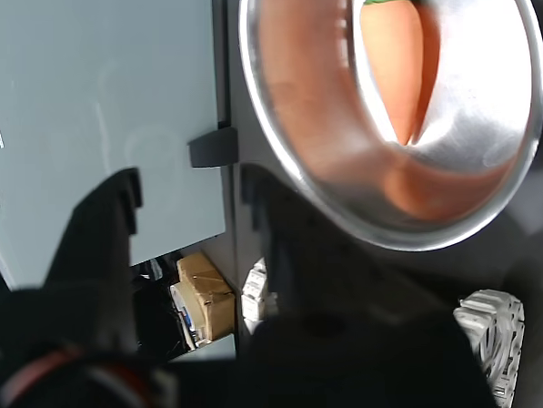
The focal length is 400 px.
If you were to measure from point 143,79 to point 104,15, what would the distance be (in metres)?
0.100

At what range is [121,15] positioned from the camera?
380mm

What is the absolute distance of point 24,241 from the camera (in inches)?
17.02

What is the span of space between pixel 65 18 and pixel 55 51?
0.130ft

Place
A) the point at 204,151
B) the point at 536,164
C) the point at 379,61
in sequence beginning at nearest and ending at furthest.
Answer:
the point at 536,164 → the point at 379,61 → the point at 204,151

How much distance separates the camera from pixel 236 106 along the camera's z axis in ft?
1.649

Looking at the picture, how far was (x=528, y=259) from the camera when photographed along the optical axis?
0.230 meters

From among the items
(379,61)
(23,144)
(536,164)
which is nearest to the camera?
(536,164)

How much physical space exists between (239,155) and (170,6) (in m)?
0.226

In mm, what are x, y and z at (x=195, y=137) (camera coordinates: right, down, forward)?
(-102, -88, 514)

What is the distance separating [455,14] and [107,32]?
1.179 feet

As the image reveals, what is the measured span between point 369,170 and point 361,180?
15 millimetres

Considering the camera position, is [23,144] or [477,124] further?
[23,144]

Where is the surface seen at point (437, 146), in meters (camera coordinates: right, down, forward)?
(0.123, -0.043, 0.267)

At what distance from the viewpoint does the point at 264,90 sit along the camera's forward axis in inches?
11.03

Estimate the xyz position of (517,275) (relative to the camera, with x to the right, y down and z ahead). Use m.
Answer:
(0.186, 0.053, 0.241)

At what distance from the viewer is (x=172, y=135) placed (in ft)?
1.613

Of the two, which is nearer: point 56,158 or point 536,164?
point 536,164

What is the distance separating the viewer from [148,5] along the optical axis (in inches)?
15.50

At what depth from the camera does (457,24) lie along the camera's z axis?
22.0cm

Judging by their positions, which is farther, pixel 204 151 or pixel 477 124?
pixel 204 151

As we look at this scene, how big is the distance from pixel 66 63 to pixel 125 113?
0.334ft

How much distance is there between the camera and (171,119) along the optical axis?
0.482m
